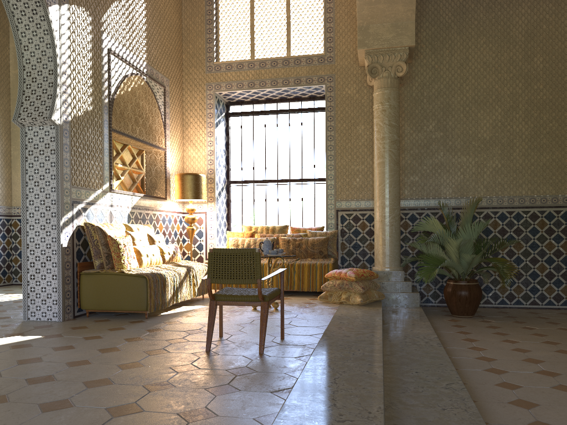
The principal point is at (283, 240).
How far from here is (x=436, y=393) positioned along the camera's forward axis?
186 inches

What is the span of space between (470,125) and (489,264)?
321cm

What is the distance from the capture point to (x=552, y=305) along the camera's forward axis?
11.0 metres

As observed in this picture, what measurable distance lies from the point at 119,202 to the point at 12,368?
16.2 ft

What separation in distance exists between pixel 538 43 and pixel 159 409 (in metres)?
11.3

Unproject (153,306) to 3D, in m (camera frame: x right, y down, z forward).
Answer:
(-2.11, 1.09, 7.97)

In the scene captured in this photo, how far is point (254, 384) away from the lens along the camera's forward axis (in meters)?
4.46

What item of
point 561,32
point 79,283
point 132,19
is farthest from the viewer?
point 561,32

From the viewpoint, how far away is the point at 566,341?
777cm

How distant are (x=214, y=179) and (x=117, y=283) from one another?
5.12 m

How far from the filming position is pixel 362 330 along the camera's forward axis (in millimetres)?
6897

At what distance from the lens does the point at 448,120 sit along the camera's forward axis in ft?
37.2

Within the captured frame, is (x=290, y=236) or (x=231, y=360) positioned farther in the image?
(x=290, y=236)

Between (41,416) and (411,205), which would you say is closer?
(41,416)

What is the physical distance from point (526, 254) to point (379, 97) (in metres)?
4.84

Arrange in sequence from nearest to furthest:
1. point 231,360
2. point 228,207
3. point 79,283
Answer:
point 231,360, point 79,283, point 228,207

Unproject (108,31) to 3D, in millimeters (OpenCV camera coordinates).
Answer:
(-3265, -3891, 9163)

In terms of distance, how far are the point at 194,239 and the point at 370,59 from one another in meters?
6.05

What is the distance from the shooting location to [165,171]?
11.5 metres

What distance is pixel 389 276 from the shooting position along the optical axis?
35.0 ft

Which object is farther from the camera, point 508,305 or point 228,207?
point 228,207

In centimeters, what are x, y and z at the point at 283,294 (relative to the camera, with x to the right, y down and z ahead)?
(0, 71, 634)

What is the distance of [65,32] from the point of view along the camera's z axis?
25.8ft
